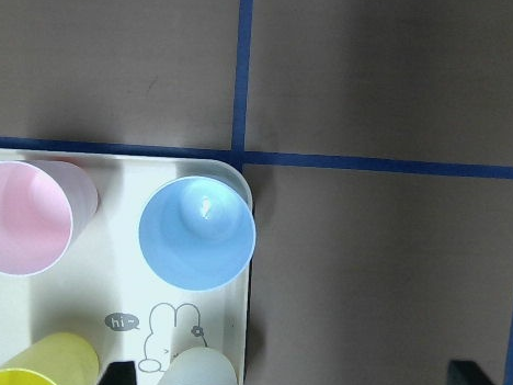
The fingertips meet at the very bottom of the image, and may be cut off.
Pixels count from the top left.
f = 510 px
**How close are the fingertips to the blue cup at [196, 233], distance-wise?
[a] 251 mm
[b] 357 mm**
a

